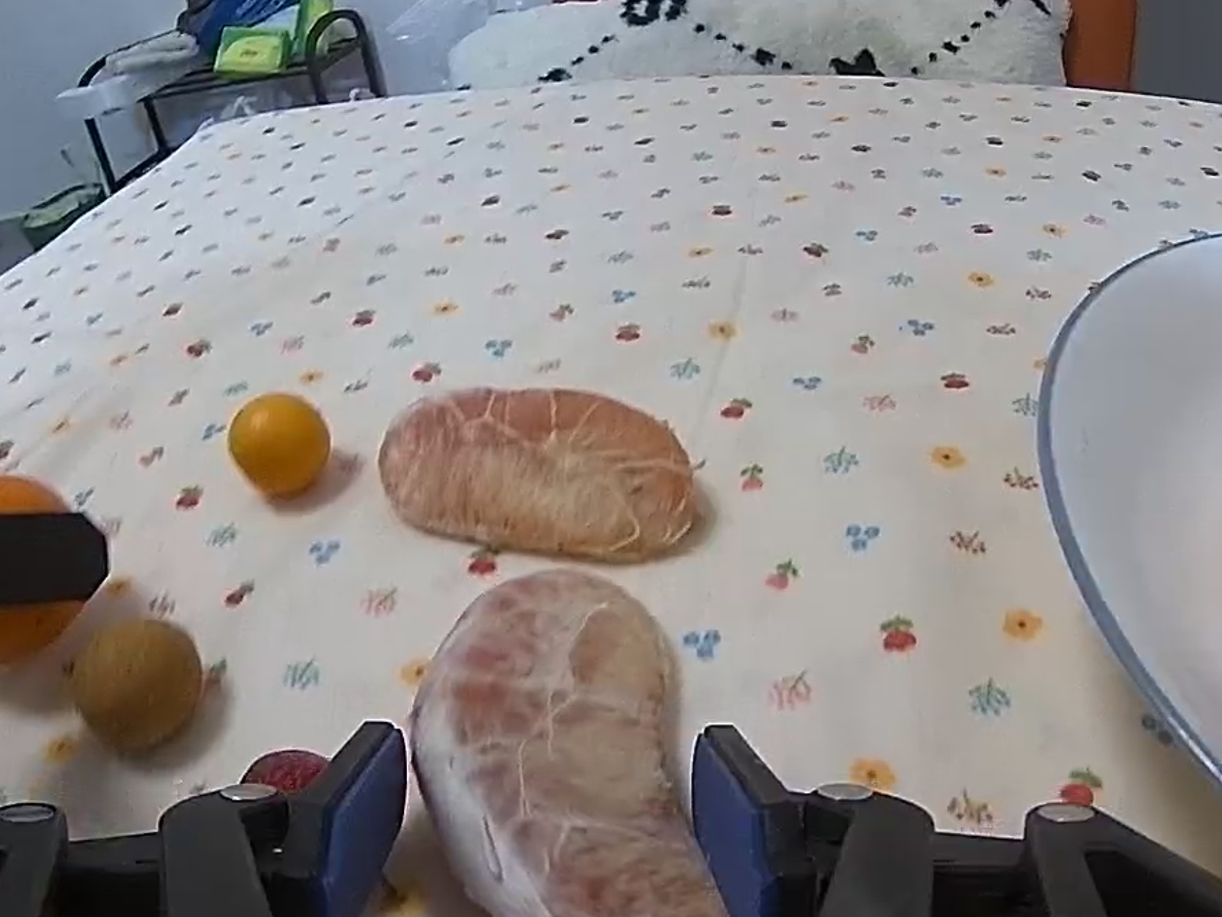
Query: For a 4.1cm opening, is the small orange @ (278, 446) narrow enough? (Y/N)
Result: Y
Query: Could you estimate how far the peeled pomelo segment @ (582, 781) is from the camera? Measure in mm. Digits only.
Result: 131
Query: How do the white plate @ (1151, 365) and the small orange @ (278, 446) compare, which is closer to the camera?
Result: white plate
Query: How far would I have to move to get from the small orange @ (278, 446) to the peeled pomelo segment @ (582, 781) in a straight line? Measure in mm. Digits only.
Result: 138
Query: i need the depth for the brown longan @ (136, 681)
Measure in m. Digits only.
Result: 0.184
